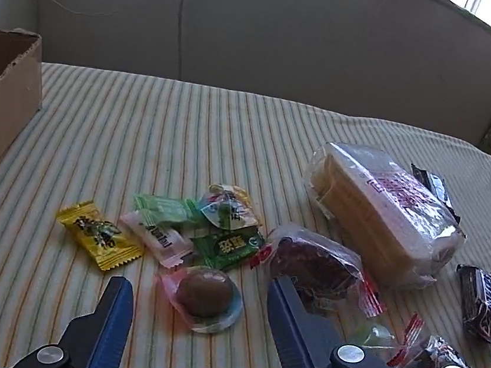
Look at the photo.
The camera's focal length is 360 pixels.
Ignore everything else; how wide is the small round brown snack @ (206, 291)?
About 28 mm.

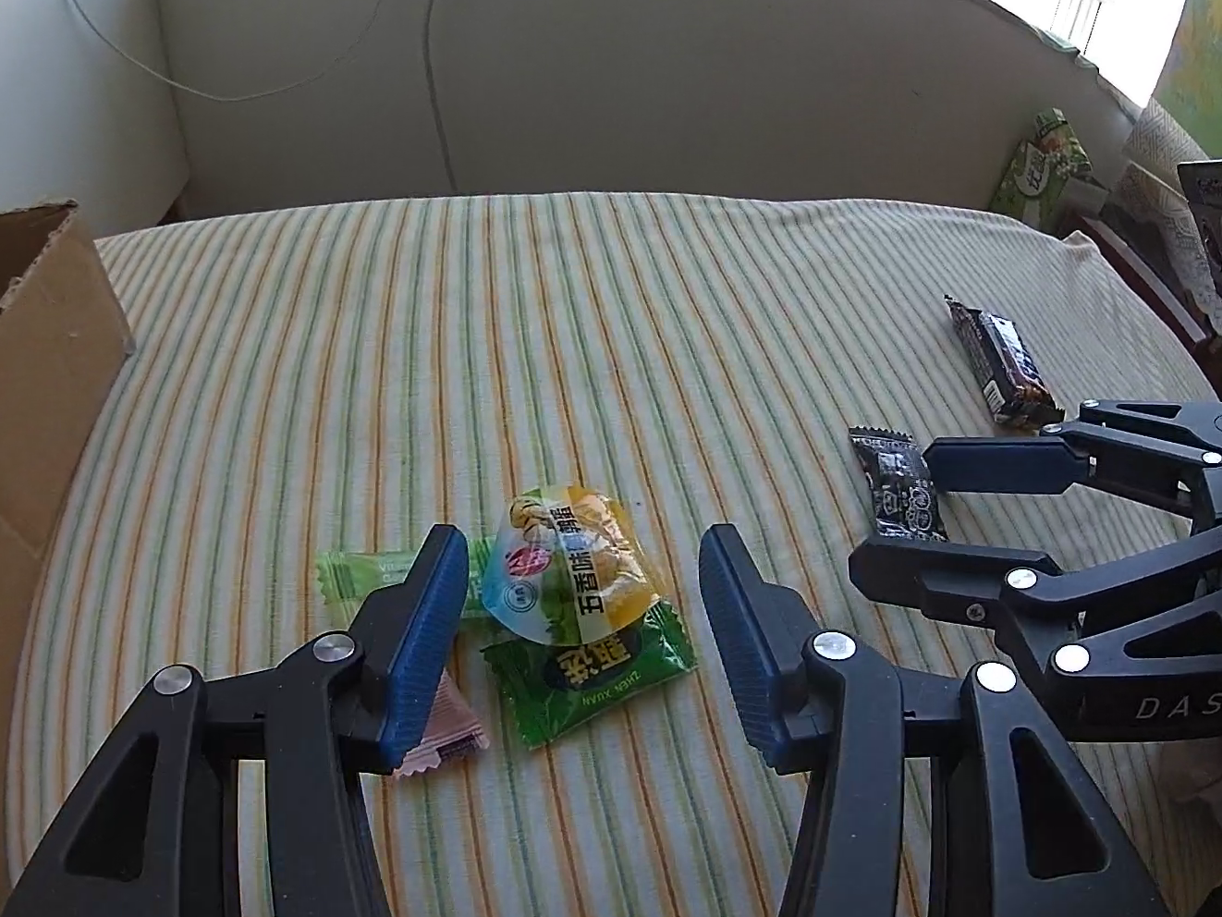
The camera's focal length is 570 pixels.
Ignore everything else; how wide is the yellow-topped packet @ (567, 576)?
About 39 mm.

